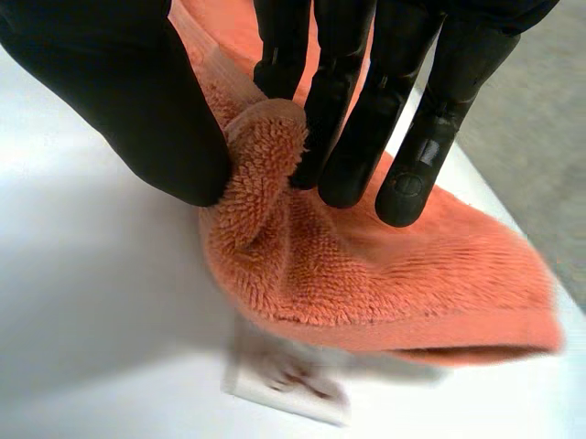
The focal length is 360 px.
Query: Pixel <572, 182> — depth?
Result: I'd say 58.1 centimeters.
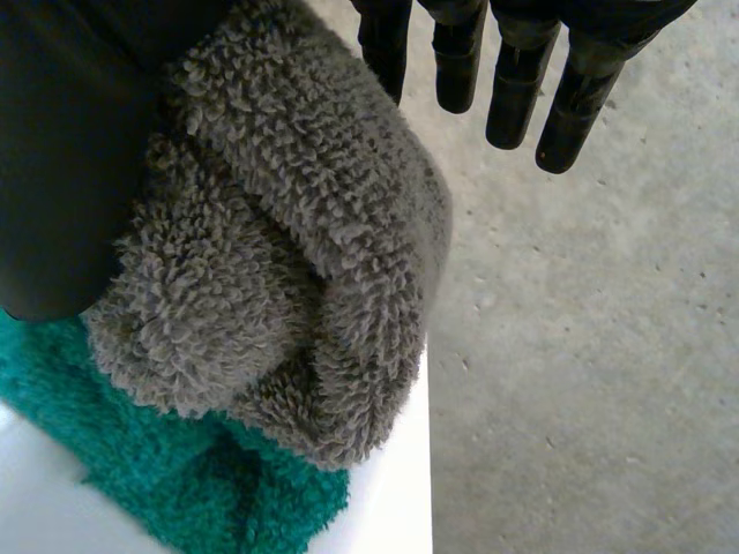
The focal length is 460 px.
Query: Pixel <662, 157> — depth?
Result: I'd say 48.0 centimeters.
